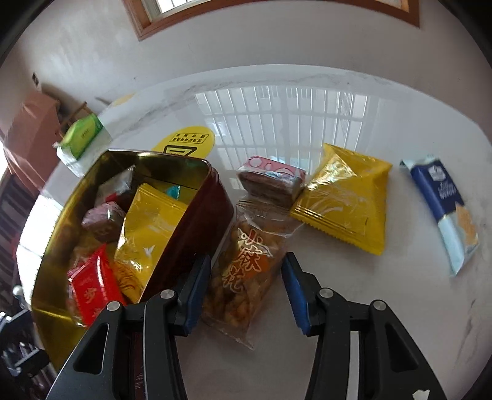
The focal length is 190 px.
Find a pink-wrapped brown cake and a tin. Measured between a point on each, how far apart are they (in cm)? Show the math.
Pink-wrapped brown cake: pixel (271, 182), depth ≈ 12.7 cm
Tin: pixel (197, 222), depth ≈ 10.2 cm
Offset across the image ≈ 5.1 cm
Depth offset = 12.7 − 10.2 = 2.5 cm
Total distance = √(offset across the image² + depth offset²) = √(5.1² + 2.5²) = 5.7 cm
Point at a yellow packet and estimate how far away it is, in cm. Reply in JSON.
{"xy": [344, 203], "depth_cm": 11.9}
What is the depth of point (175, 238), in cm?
9.2
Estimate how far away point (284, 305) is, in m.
0.110
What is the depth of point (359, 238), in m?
0.111
